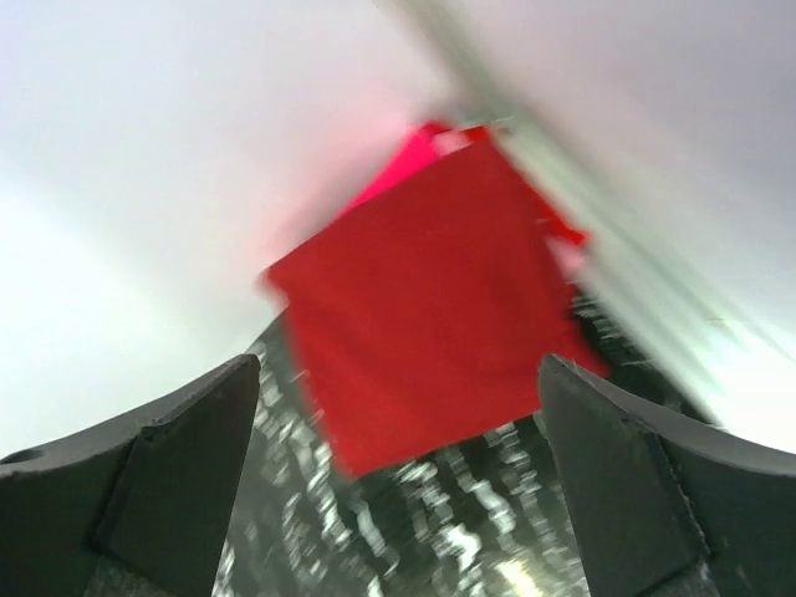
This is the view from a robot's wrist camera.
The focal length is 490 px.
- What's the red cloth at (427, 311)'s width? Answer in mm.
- approximately 253 mm
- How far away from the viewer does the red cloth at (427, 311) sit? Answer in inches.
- approximately 17 in
